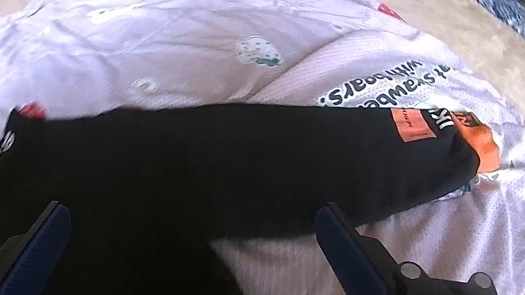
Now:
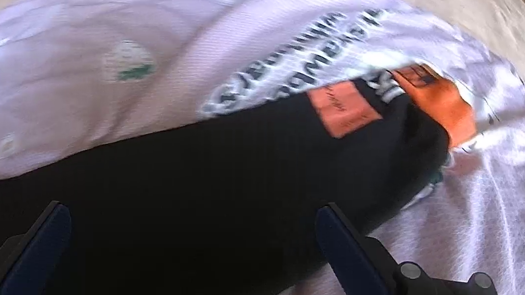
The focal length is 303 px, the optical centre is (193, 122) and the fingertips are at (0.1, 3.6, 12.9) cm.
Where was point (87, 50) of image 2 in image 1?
[224, 34]
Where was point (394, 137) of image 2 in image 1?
[442, 151]
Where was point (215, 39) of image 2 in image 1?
[329, 55]
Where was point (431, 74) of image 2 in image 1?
[475, 120]
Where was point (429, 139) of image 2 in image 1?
[466, 156]
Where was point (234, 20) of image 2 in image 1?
[344, 46]
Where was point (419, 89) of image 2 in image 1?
[465, 127]
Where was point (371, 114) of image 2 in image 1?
[429, 133]
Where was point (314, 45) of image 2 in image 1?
[399, 79]
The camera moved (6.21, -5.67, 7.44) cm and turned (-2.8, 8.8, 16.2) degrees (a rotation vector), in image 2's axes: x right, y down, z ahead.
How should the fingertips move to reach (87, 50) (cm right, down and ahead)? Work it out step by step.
In image 1: (224, 34)
Lens distortion: too large to triangulate
Depth ≈ 31.6 cm
Right of the camera ≈ -11.8 cm
Down from the camera ≈ -7.9 cm
From the fingertips = (right, down, depth) - fingertips = (-11.8, -7.9, 31.6) - (0.1, 3.6, 12.9) = (-11.9, -11.5, 18.7) cm
Between the fingers? no
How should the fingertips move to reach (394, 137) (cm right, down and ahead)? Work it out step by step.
In image 1: (442, 151)
Lens distortion: too large to triangulate
Depth ≈ 18.0 cm
Right of the camera ≈ 14.2 cm
Down from the camera ≈ 1.1 cm
From the fingertips = (right, down, depth) - fingertips = (14.2, 1.1, 18.0) - (0.1, 3.6, 12.9) = (14.1, -2.5, 5.1) cm
Between the fingers? no
